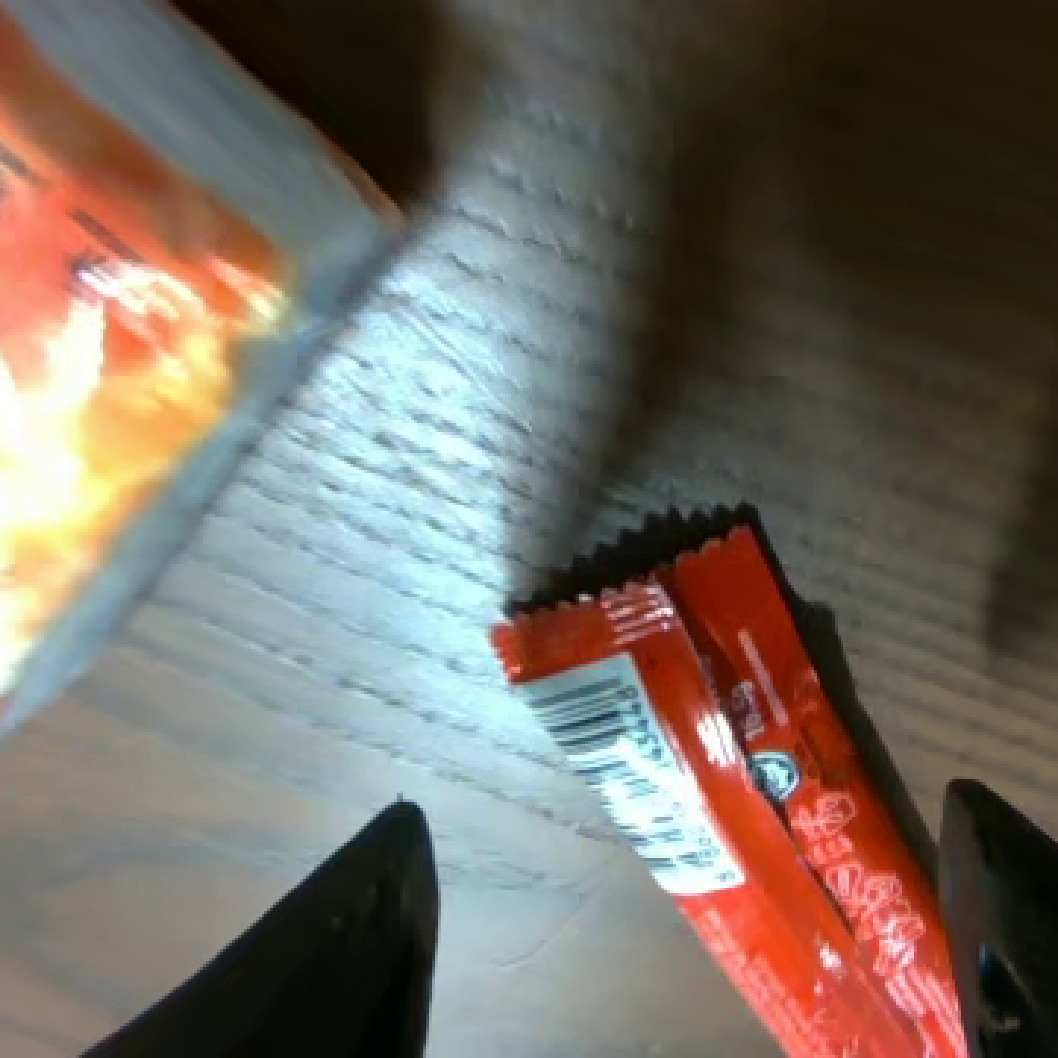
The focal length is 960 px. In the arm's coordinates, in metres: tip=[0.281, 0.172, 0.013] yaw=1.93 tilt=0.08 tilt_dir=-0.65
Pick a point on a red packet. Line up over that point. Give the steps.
Red packet: pixel (662, 674)
Spot straight below the gripper: (674, 763)
Error right in the image ≈ -0.001 m
Error up in the image ≈ 0.011 m
Image right, in the arm's axes = (cos(yaw), sin(yaw)) = (cos(1.93), sin(1.93)) = (-0.352, 0.936)
Image up, in the arm's axes = (-sin(yaw), cos(yaw)) = (-0.936, -0.352)
Move = error right * image right + error up * image up = -0.001 * (-0.352, 0.936) + 0.011 * (-0.936, -0.352) = (-0.010, -0.005) m
New position = tip + move = (0.281, 0.172) + (-0.010, -0.005) = (0.271, 0.167) m
Distance to move = sqrt((-0.010)^2 + (-0.005)^2) = 0.011 m
Lined up before the move (within 0.02 m)? 0.011 < 0.02, so yes
